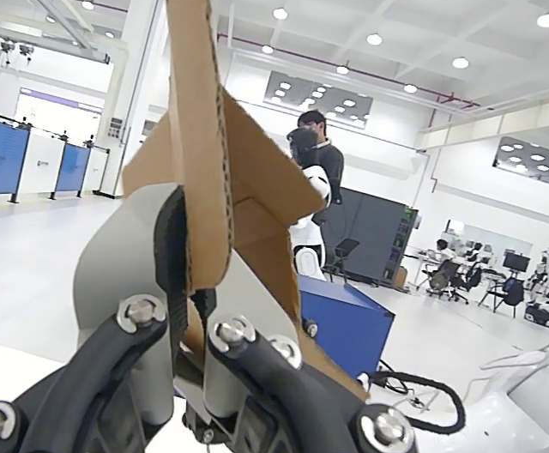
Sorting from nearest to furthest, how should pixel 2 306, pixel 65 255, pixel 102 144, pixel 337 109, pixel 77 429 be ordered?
pixel 77 429 < pixel 2 306 < pixel 65 255 < pixel 102 144 < pixel 337 109

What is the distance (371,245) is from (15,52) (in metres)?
6.349

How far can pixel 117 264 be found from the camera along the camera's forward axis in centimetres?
9.6

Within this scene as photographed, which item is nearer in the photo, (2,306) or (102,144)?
(2,306)

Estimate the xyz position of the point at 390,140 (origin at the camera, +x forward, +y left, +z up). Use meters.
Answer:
(8.028, -2.079, 1.571)

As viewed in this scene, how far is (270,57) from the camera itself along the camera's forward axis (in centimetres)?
800.5

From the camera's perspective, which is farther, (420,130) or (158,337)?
(420,130)

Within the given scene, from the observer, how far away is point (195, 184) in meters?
0.112

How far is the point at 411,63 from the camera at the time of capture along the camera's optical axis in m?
7.837

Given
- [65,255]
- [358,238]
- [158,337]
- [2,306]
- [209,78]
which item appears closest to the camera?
[158,337]

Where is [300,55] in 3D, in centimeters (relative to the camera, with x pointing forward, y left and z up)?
(813.3, -50.2, 329.9)

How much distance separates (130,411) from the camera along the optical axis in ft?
0.283

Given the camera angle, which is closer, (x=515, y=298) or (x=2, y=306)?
(x=2, y=306)

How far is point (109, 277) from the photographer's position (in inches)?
3.70

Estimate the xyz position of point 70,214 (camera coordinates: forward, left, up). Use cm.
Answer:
(519.7, 274.8, 16.9)

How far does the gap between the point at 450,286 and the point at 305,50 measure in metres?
4.917

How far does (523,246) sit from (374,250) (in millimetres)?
3630

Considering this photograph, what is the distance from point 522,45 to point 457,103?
143.2 centimetres

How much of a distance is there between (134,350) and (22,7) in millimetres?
8193

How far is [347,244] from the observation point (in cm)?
519.8

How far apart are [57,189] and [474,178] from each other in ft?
22.857

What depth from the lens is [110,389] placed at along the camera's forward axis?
0.249 feet

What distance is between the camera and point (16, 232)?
11.983 ft
